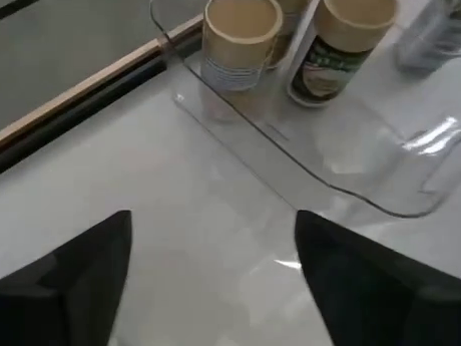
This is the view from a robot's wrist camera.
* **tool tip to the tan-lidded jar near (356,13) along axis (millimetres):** 176
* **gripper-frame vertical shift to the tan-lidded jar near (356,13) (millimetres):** up: 84
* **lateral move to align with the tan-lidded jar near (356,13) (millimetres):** right: 118
